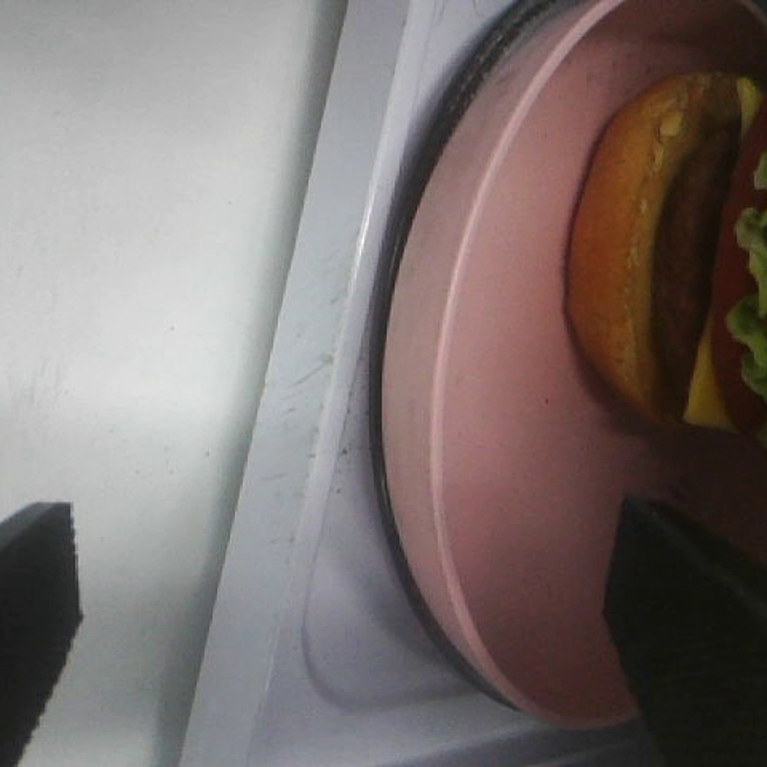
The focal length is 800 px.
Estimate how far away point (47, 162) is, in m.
0.194
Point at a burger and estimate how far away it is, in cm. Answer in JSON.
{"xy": [711, 262], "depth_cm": 20.7}
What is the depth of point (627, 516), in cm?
11.6
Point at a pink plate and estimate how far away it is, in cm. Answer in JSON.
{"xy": [515, 459], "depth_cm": 23.7}
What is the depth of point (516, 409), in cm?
23.5
